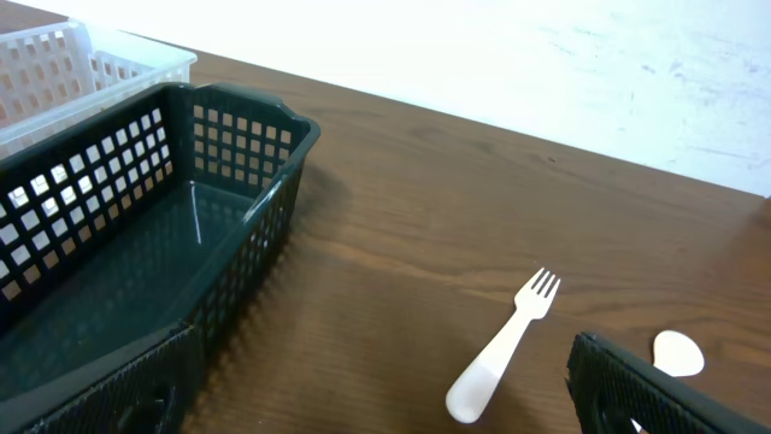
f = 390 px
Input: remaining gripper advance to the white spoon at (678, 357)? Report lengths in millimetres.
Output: Around 158 millimetres to go.
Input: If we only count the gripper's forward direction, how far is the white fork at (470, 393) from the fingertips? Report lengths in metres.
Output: 0.102 metres or so.
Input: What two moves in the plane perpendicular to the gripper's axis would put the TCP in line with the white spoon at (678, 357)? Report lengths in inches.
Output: You'd move 9.1 inches to the right and 6.1 inches down.
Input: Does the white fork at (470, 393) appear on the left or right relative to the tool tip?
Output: Right, no doubt.
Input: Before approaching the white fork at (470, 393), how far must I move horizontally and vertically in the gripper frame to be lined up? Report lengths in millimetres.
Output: To line the gripper up with the white fork at (470, 393) in its own frame, it should move 54 millimetres to the right and 129 millimetres down.
